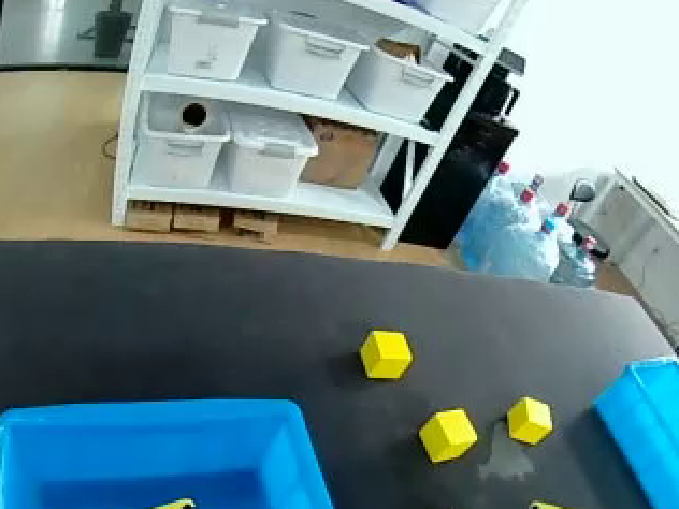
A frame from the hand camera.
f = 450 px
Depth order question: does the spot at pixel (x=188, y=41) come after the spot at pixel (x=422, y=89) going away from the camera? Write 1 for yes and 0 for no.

0

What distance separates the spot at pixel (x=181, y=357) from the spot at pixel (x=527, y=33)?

Approximately 245.2 centimeters.

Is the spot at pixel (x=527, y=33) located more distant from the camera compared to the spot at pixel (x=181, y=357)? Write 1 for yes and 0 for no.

1

